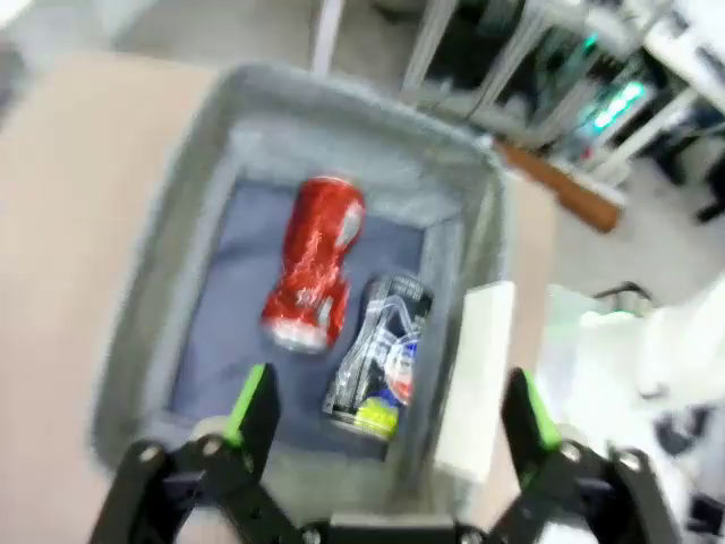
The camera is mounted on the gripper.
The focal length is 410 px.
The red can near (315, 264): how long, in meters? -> 0.13 m.
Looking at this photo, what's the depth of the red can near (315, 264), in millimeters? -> 272 mm.
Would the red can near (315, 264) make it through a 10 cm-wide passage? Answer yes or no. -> Yes.
